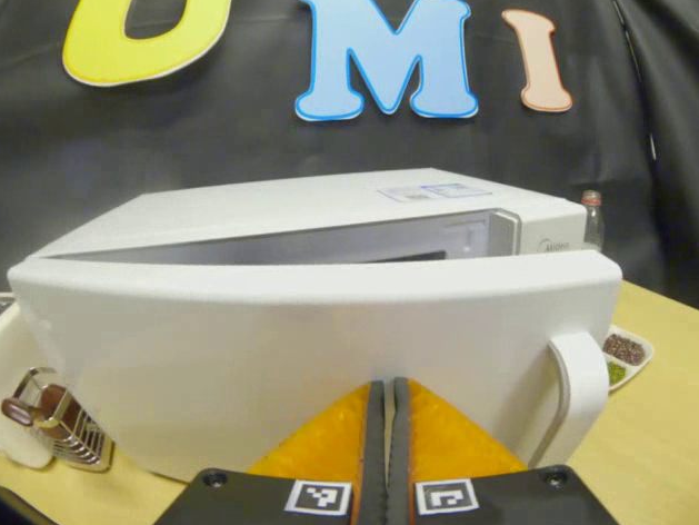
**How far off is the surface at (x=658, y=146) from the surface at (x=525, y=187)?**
53.4 cm

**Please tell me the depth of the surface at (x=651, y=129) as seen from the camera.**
69.2 cm

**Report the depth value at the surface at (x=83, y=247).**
19.1 cm

